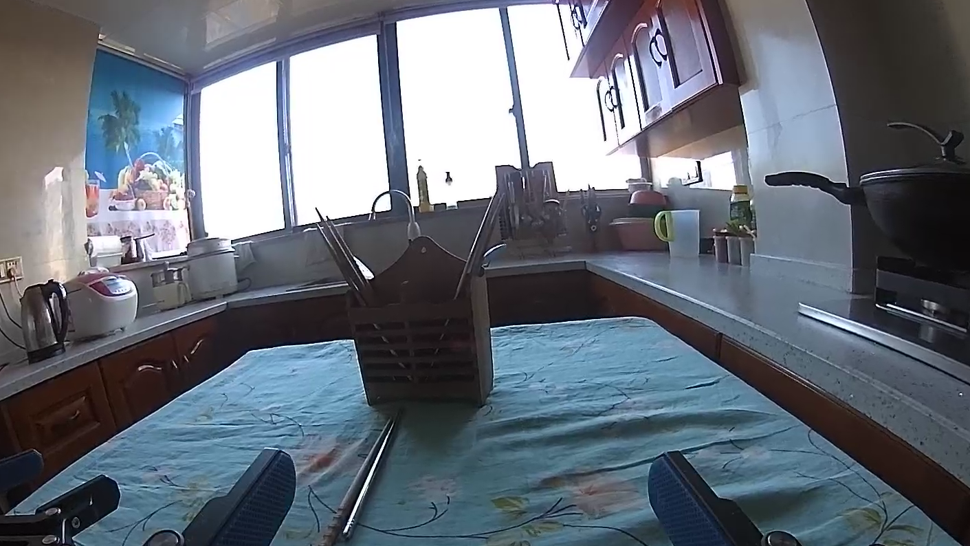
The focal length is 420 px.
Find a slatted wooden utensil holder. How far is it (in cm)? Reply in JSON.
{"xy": [424, 342], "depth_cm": 42.5}
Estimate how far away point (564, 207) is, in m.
1.731
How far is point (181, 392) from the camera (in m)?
1.159
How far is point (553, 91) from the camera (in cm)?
189.6
